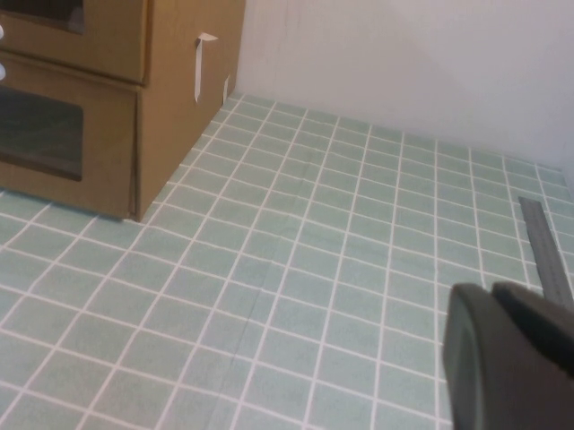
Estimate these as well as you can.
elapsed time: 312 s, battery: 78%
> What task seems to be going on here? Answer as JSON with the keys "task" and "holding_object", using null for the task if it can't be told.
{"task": null, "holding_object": false}
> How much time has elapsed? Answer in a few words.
312 s
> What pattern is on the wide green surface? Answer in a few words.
A grid of pale lines
> From the camera's point of view, is the point at (205, 195) more than 100 cm away? Write 1 for yes and 0 for no.
0
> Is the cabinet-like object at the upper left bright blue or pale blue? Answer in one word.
Brown
> is the point at (395, 94) closer than 200 cm to the camera
Write 1 for yes and 0 for no.
1
